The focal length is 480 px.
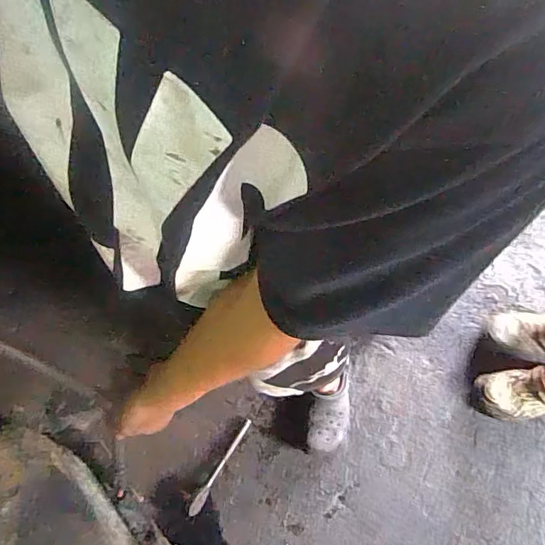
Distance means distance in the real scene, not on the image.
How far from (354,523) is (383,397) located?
29.7 centimetres

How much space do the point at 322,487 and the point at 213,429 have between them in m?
0.295

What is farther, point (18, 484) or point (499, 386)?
point (499, 386)

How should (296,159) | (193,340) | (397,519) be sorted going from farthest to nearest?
(397,519)
(193,340)
(296,159)

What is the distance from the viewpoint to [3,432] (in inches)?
18.90

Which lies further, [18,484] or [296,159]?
[18,484]

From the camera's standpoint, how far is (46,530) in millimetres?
441

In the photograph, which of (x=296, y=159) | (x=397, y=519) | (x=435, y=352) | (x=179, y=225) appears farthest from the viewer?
(x=435, y=352)

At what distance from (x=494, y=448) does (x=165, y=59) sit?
1258mm

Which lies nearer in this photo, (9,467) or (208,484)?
(9,467)

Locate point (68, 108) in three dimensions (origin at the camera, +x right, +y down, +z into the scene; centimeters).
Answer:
(-10.5, -8.5, 24.7)

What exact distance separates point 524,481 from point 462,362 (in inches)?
11.82

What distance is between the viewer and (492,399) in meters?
1.180

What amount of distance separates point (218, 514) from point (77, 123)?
3.559ft

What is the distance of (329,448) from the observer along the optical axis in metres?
1.154

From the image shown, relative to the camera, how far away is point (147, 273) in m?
0.408

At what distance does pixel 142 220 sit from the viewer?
314 millimetres

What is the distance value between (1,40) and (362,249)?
0.195 metres

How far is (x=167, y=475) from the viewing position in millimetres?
1142

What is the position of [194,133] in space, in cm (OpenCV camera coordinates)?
(-3.0, -5.3, 18.3)

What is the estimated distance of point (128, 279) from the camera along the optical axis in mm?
400

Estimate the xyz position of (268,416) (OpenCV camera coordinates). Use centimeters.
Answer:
(-1.0, 35.9, 119.5)

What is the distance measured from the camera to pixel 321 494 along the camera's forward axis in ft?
3.689
